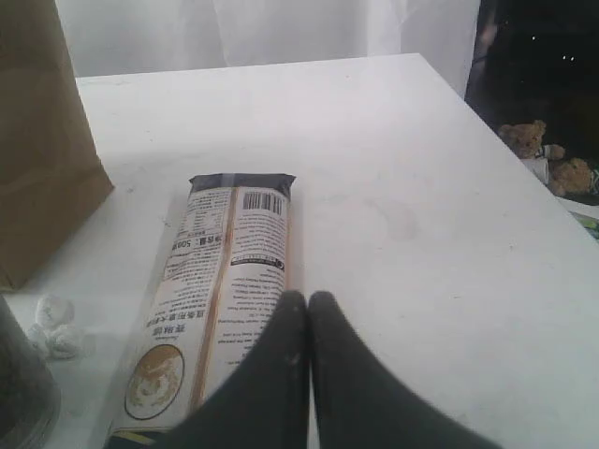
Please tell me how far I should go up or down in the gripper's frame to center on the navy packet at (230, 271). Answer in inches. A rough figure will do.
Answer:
3 down
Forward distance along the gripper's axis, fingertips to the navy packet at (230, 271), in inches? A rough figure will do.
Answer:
7
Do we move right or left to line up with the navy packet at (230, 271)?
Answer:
left
